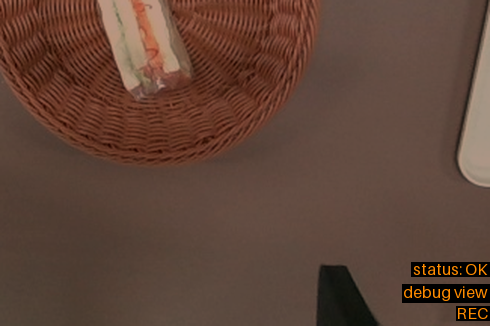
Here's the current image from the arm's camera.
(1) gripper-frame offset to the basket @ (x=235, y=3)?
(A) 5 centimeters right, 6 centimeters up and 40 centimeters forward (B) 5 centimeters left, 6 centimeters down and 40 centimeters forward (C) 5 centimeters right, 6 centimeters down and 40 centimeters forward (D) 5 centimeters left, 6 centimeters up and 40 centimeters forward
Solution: A
